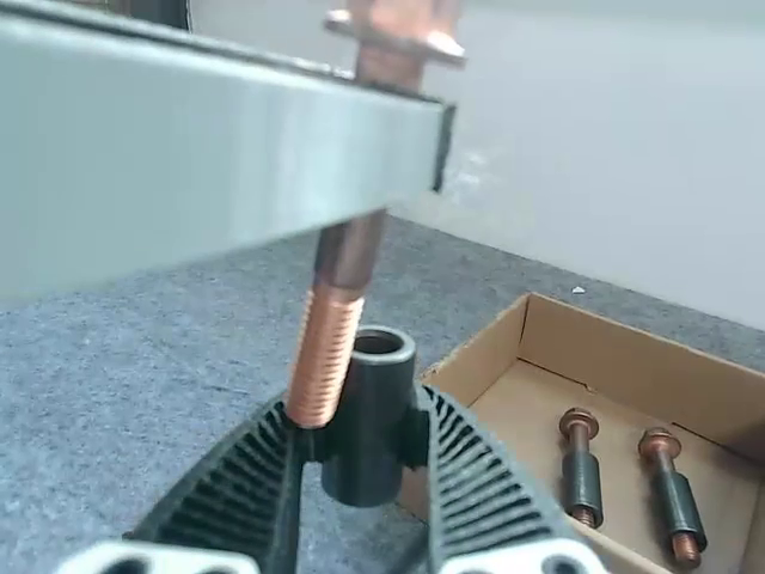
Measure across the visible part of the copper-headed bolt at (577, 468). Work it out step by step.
Physical size ≈ 1.8 cm
Edge pixels: (561, 469), (598, 467)
Size in the image = √((598 - 561)² + (469 - 467)²) = 37 px
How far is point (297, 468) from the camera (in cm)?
9.9
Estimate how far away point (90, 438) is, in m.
0.298
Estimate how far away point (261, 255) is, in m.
0.505
